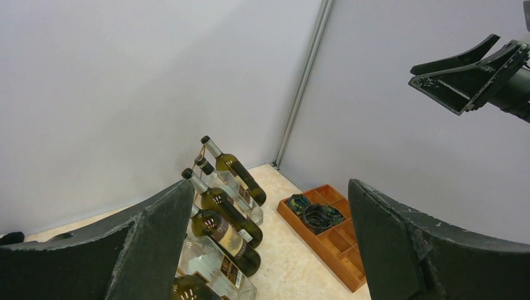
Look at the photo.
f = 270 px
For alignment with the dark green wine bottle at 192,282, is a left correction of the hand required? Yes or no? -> Yes
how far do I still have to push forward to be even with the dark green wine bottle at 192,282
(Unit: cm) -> 4.6 cm
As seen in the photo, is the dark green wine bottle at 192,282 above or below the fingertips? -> Below
